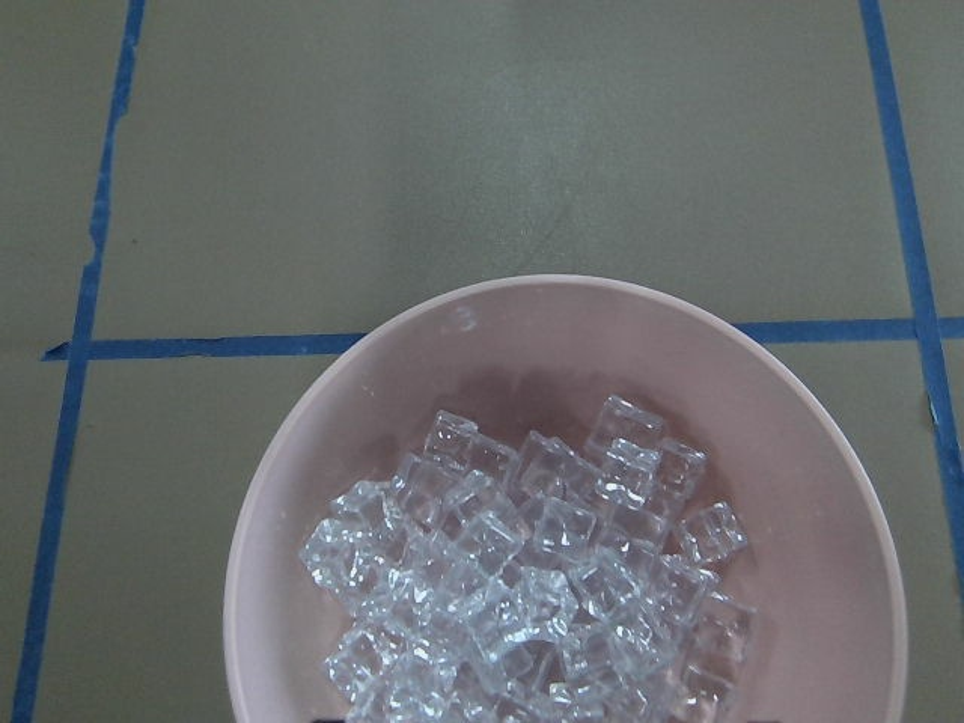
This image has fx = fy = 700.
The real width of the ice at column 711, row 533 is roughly 25 mm.
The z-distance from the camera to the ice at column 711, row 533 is 273 mm.
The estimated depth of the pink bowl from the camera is 270 mm.
